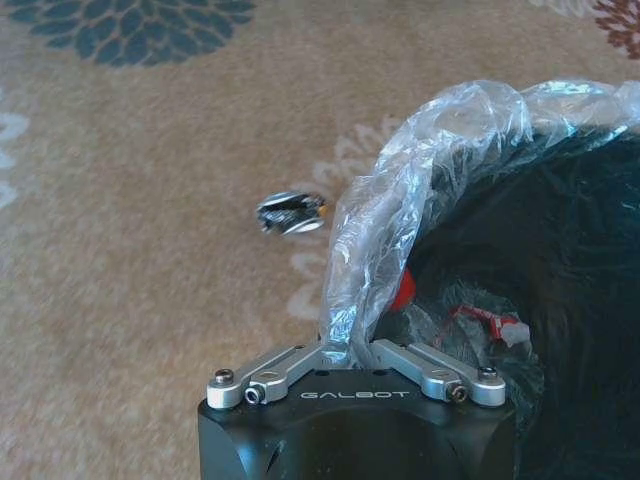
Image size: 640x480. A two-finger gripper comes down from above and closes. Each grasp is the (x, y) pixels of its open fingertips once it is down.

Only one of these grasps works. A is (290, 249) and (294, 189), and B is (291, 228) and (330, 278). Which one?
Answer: A

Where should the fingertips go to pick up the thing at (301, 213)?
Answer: [[271, 192], [311, 238]]

